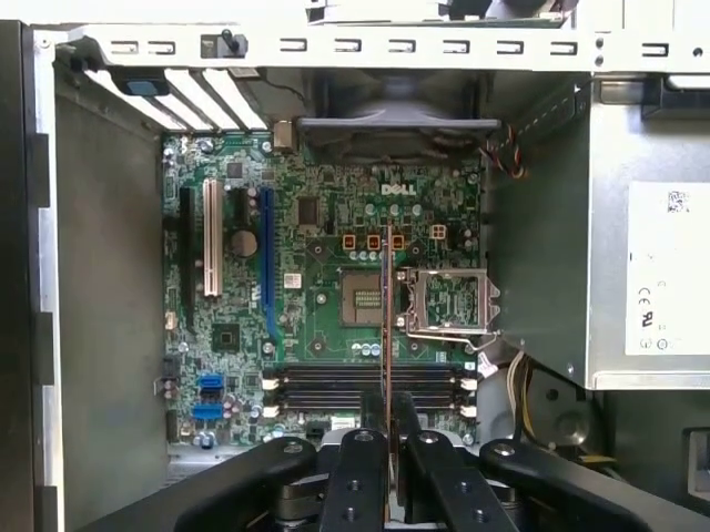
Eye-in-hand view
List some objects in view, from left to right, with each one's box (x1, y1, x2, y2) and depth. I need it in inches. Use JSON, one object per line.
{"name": "metal computer case", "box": [34, 24, 710, 524], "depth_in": 9.0}
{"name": "green motherboard", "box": [156, 133, 480, 447], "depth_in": 13.2}
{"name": "black computer fan", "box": [297, 70, 500, 164], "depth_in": 7.7}

